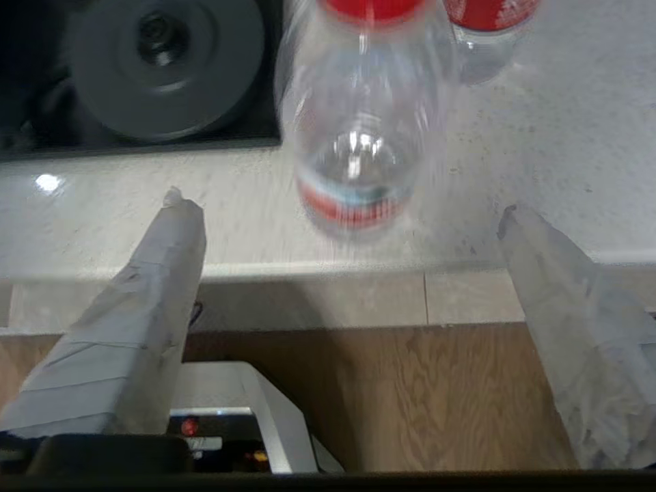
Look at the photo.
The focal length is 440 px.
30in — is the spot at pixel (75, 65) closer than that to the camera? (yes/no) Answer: yes
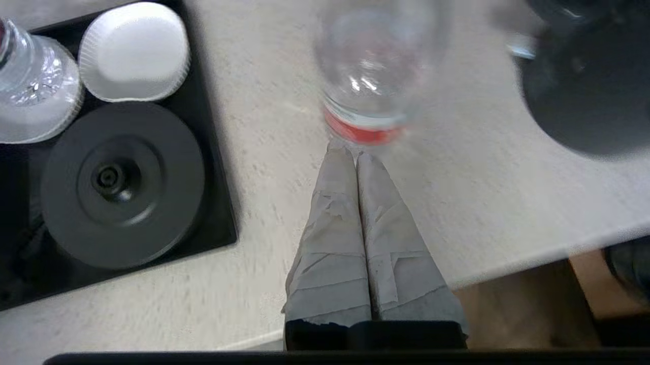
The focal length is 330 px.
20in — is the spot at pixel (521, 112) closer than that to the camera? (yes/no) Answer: yes
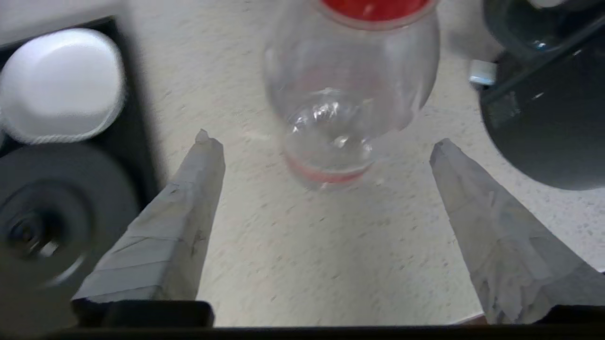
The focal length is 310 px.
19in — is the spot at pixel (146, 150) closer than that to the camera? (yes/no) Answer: yes
